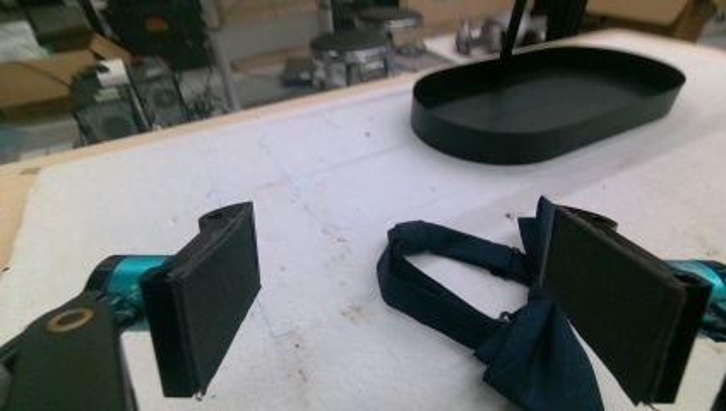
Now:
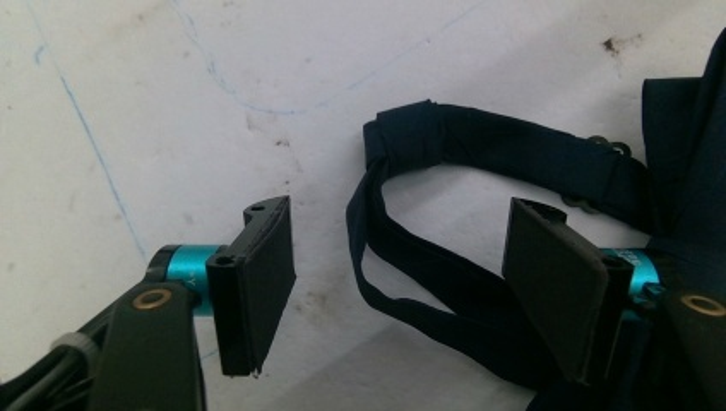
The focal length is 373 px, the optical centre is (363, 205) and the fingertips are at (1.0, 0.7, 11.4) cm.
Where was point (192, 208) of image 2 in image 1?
[285, 263]
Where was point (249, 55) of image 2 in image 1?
[327, 204]
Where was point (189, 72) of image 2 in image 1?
[293, 208]
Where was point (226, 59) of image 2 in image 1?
[315, 204]
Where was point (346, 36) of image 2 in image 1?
[379, 201]
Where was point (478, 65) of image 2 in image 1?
[445, 217]
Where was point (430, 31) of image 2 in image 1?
[421, 204]
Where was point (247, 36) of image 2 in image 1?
[327, 197]
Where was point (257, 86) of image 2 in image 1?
[330, 216]
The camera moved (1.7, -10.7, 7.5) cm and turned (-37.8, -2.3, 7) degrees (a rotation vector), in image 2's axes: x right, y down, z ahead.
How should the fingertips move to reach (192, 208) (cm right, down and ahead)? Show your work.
In image 1: (285, 263)
Lens distortion: small
With the camera's turn undone = (285, 263) rotated by (37.8, 2.3, -7) degrees = (284, 10)
Disparity in y = 10 − 208 = -198 px
Pixels from centre = 10 − 205 = -195 px
Depth = (focal length × move down − pixels from centre × move ahead) ÷ disparity = (373 × (-10.7) − (-195) × 7.5) ÷ (-198) = (-3991.1 − (-1462.5)) ÷ (-198) = -2528.6 ÷ (-198) = 12.8 cm
Right of the camera = (x − centre x) × depth ÷ focal length = (192 − 363) × 12.8 ÷ 373 = -5.9 cm
Down from the camera = (y − centre y) × depth ÷ focal length = (208 − 205) × 12.8 ÷ 373 = 0.1 cm
Offset = (right, down, depth) − fingertips = (-5.9, 0.1, 12.8) − (1.0, 0.7, 11.4) = (-6.9, -0.6, 1.4) cm
Would the fingertips close on that exact spot? no
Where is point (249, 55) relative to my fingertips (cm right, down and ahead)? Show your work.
In image 1: (327, 204)
Lens distortion: small
With the camera's turn undone = (327, 204) rotated by (37.8, 2.3, -7) degrees = (317, -79)
Disparity in y = -79 − 55 = -134 px
Pixels from centre = -79 − 205 = -284 px
Depth = (focal length × move down − pixels from centre × move ahead) ÷ disparity = (373 × (-10.7) − (-284) × 7.5) ÷ (-134) = (-3991.1 − (-2130)) ÷ (-134) = -1861.1 ÷ (-134) = 13.9 cm
Right of the camera = (x − centre x) × depth ÷ focal length = (249 − 363) × 13.9 ÷ 373 = -4.2 cm
Down from the camera = (y − centre y) × depth ÷ focal length = (55 − 205) × 13.9 ÷ 373 = -5.6 cm
Offset = (right, down, depth) − fingertips = (-4.2, -5.6, 13.9) − (1.0, 0.7, 11.4) = (-5.2, -6.3, 2.5) cm
Would the fingertips close on that exact spot? no
